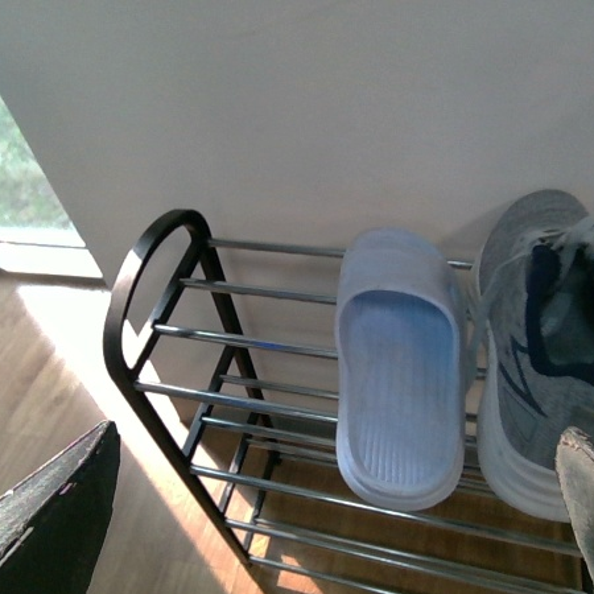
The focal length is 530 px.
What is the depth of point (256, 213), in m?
0.54
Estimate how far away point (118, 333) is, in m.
0.41
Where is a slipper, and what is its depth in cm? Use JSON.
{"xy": [399, 326], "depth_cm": 40.9}
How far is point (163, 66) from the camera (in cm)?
43.8
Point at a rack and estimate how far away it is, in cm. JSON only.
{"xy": [238, 429], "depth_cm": 60.3}
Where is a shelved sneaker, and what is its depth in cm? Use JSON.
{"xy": [555, 280], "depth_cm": 31.5}
